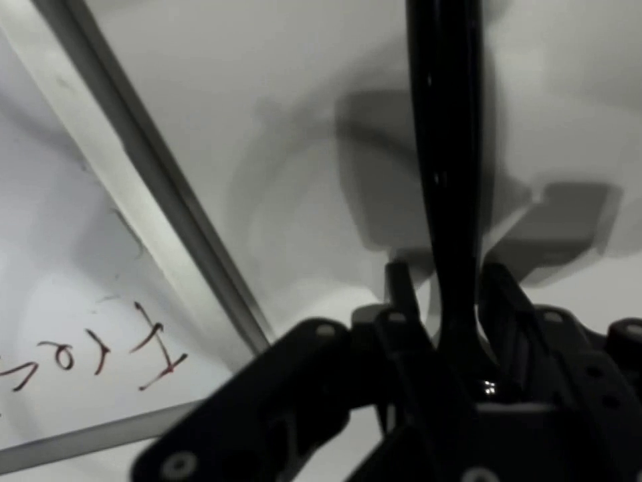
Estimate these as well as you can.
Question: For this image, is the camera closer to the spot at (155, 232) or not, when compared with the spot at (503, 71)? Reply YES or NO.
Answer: NO

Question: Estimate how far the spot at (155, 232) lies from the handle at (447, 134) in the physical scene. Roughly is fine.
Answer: 93 mm

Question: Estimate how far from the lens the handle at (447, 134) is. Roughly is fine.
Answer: Close to 130 mm.

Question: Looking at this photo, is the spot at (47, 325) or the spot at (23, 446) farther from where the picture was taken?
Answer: The spot at (23, 446) is farther.

